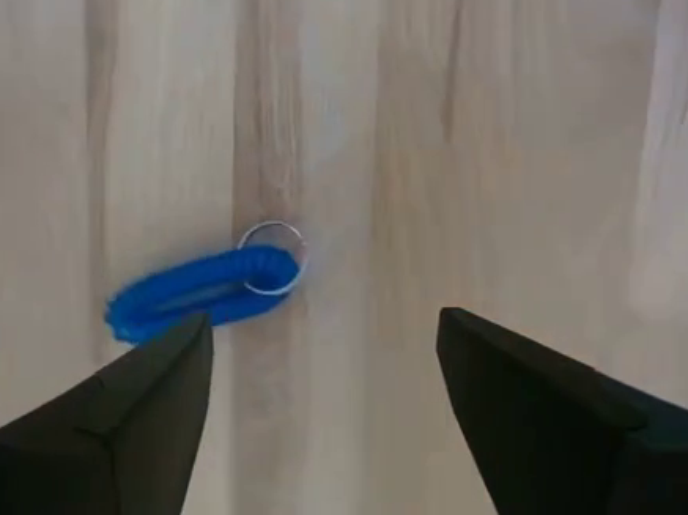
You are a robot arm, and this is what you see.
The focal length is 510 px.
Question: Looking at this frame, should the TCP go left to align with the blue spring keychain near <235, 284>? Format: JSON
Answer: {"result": true}

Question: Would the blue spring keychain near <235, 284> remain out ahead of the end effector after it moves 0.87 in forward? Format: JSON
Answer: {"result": true}

